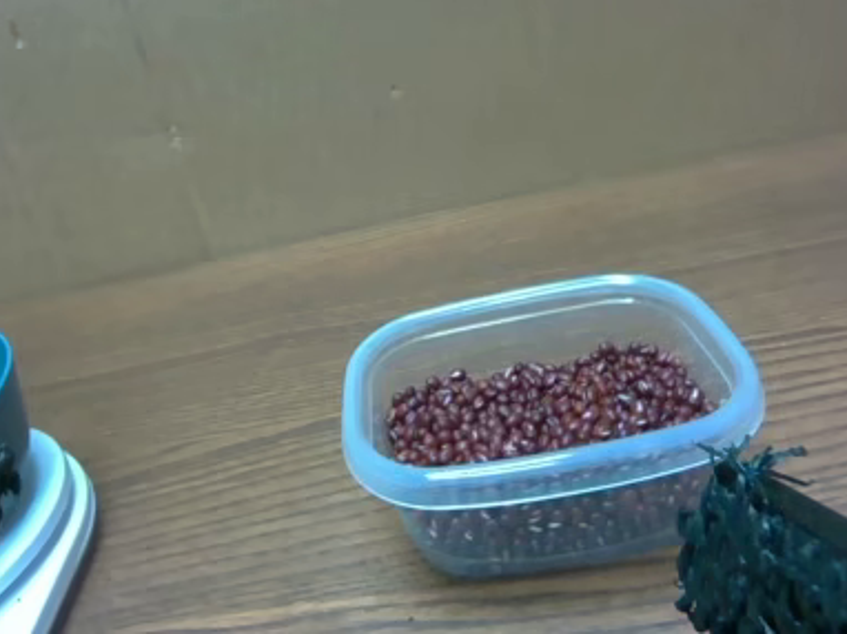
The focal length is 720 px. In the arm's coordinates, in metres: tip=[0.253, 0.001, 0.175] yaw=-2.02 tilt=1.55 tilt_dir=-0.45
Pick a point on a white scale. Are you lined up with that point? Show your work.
White scale: pixel (45, 526)
Where the gripper would land, going straight down: below the picture
Offset right in the picture: about -0.183 m
Offset up in the picture: about 0.169 m
Picture right, in the arm's axes = (cos(yaw), sin(yaw)) = (cos(-2.02), sin(-2.02)) = (-0.434, -0.901)
Picture up, in the arm's axes = (-sin(yaw), cos(yaw)) = (0.901, -0.434)
Move = offset right * picture right + offset up * picture up = -0.183 * (-0.434, -0.901) + 0.169 * (0.901, -0.434) = (0.232, 0.092) m
Target = tip + move = (0.253, 0.001) + (0.232, 0.092) = (0.485, 0.093) m
Distance to move = sqrt(0.232^2 + 0.092^2) = 0.250 m
Lined up (within 0.02 m)? 0.250 >= 0.02, so no
